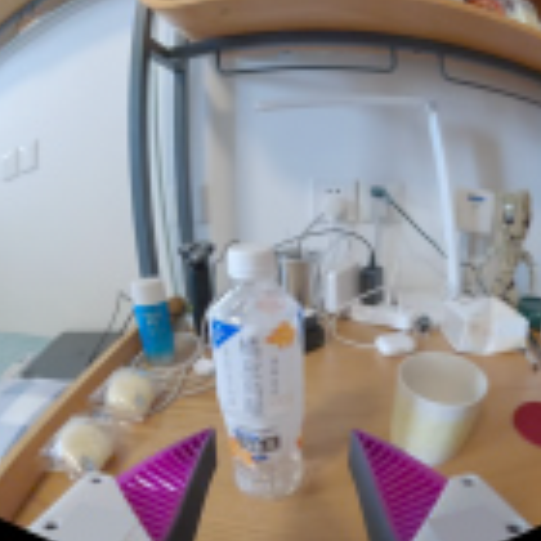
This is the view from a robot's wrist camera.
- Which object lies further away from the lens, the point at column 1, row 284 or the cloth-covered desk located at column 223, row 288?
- I'd need a view that shows the cloth-covered desk, and this one doesn't.
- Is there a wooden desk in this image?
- Yes
